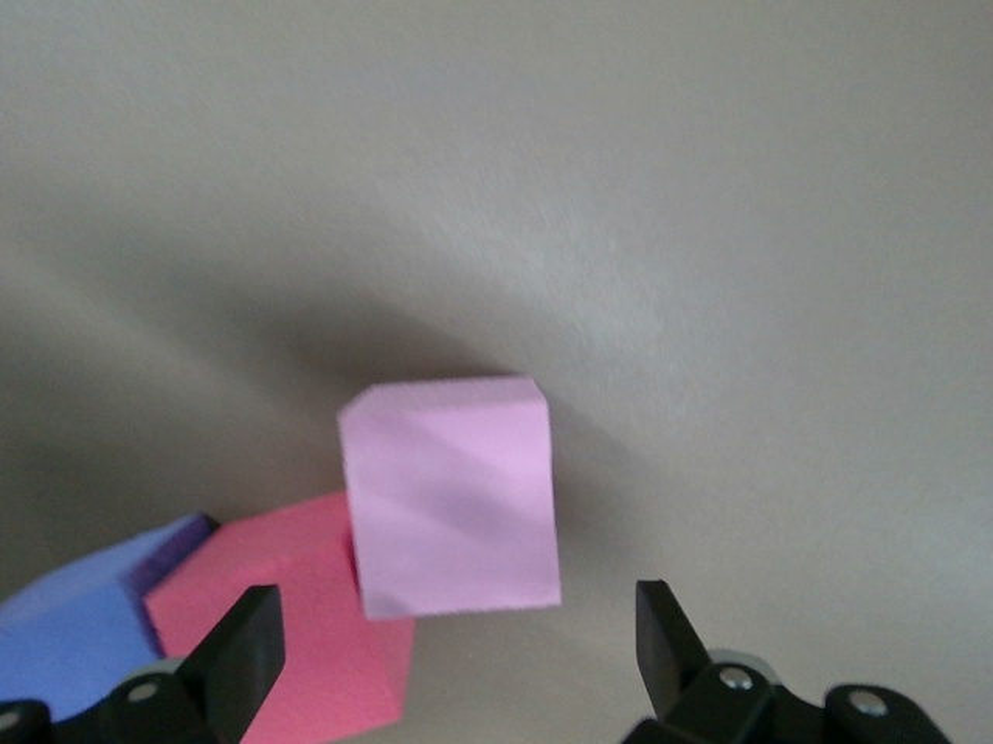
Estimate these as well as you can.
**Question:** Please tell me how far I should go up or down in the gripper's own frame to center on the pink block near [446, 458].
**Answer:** It's 35 millimeters up in the gripper's frame.

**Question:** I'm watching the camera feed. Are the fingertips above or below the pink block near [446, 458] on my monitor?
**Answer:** The fingertips appear below the pink block near [446, 458] in the picture.

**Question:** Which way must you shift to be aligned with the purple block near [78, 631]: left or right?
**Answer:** That's left.

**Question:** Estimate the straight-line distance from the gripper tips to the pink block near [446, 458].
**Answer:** It measures 37 millimeters.

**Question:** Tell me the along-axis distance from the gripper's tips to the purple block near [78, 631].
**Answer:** 5 millimeters from the fingertips.

